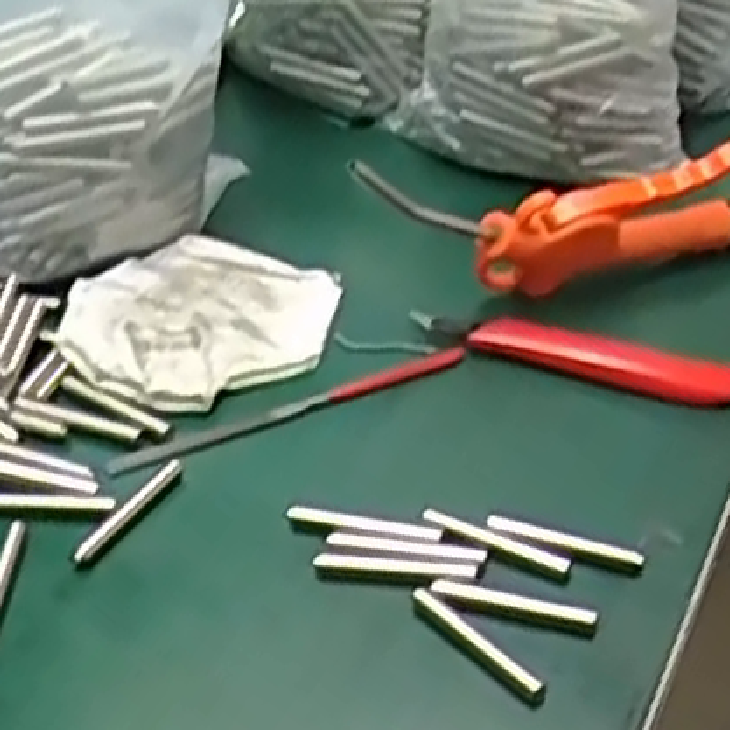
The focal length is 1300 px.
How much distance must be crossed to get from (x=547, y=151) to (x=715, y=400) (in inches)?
7.16

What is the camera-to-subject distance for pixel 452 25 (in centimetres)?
66.8

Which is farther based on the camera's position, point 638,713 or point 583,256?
point 583,256

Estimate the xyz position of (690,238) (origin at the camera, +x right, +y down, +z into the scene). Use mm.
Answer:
(161, -63, 638)

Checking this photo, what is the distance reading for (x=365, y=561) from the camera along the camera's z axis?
478mm

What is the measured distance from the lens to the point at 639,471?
0.528m

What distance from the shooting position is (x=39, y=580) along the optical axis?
474 mm

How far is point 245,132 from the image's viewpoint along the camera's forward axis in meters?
0.820

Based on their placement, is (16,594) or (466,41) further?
(466,41)

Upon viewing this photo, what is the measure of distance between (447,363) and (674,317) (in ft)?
0.495

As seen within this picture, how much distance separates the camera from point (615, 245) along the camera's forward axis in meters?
0.618

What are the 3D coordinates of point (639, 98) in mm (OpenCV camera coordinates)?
(144, -140, 676)

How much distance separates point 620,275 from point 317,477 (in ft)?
0.683

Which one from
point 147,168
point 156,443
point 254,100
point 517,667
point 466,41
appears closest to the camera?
point 517,667

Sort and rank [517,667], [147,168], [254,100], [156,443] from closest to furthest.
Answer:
[517,667]
[156,443]
[147,168]
[254,100]

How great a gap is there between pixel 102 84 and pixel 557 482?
0.869 feet

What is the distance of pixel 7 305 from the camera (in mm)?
592

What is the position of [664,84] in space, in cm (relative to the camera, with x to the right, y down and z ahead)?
(15.9, -14.9, 68.3)

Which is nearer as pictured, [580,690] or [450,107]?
[580,690]

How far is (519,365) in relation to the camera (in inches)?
22.74

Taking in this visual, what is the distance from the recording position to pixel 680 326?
665 mm

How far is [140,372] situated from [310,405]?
0.239ft

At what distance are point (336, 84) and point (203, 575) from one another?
355 millimetres
